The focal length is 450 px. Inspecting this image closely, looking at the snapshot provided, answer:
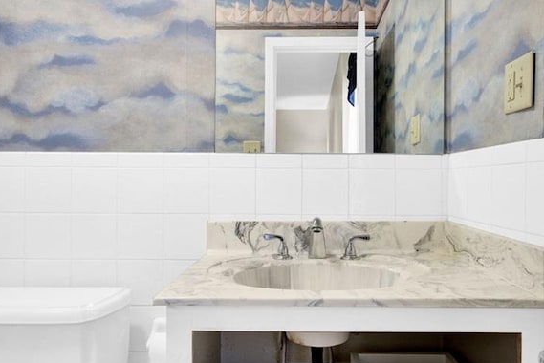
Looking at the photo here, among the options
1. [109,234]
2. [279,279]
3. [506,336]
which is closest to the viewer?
[506,336]

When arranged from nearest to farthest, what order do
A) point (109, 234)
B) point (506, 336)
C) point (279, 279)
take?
point (506, 336)
point (279, 279)
point (109, 234)

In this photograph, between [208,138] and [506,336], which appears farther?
[208,138]

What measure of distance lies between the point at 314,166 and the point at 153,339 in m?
0.75

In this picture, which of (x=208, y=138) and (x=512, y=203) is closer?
(x=512, y=203)

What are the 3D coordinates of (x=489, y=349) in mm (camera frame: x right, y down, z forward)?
(496, 382, 998)

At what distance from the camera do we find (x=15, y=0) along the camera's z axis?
161cm

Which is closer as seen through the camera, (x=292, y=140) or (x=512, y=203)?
(x=512, y=203)

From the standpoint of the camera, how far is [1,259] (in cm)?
156

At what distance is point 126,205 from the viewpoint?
1.55 m

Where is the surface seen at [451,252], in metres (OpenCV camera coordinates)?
(0.57, 0.23, 1.41)

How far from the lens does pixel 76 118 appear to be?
1.59 metres

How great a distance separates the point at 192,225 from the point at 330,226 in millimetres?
469

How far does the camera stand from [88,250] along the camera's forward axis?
1552 millimetres

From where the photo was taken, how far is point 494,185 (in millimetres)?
1126

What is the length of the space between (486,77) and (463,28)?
253mm

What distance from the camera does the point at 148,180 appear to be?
1549 millimetres

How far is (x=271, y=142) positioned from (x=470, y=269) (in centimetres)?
75

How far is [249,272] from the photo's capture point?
1.25 meters

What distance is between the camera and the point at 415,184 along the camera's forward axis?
4.95ft

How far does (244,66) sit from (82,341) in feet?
3.29

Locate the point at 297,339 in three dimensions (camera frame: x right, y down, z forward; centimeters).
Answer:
(6, 38, 107)

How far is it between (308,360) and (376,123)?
32.2 inches
